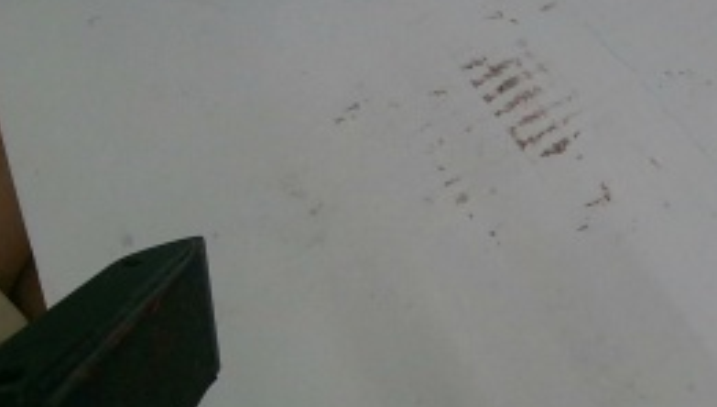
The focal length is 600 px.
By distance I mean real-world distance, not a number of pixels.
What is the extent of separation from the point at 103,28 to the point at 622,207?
0.975 ft

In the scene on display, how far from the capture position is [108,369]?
69 mm

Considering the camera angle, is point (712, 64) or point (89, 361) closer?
point (89, 361)

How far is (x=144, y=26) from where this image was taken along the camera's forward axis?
1.174ft

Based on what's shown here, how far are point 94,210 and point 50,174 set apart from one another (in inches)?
1.32

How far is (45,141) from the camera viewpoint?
32.6 cm

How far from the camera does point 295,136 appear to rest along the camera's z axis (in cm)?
30.7

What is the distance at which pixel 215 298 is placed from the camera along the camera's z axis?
27.1 cm

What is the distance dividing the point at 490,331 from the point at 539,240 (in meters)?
0.048

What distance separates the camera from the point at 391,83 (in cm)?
31.5

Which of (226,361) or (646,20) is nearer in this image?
(226,361)

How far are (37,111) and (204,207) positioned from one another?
0.374ft

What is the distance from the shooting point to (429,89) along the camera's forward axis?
12.22 inches

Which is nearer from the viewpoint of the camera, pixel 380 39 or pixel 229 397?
pixel 229 397

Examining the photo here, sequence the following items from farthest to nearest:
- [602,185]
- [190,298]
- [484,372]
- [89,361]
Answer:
[602,185], [484,372], [190,298], [89,361]

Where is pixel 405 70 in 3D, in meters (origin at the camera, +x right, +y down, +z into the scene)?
(0.026, -0.070, 0.318)

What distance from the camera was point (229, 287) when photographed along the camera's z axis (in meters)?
0.273

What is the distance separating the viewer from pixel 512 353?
0.787 ft

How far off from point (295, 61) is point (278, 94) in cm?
2.3

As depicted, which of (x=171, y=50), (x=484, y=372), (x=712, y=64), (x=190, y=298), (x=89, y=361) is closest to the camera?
(x=89, y=361)

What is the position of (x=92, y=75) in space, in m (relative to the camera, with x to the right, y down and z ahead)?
(-0.140, -0.068, 0.344)

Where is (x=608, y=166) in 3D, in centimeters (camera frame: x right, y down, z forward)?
(12.1, -1.8, 27.5)

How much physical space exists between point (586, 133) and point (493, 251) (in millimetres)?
81
